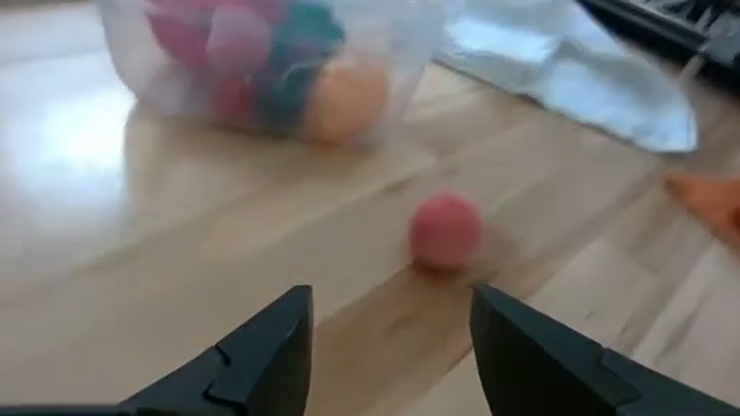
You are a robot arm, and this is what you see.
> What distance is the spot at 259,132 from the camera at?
26 cm
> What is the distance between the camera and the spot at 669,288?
24 cm
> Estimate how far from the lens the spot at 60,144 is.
22 cm
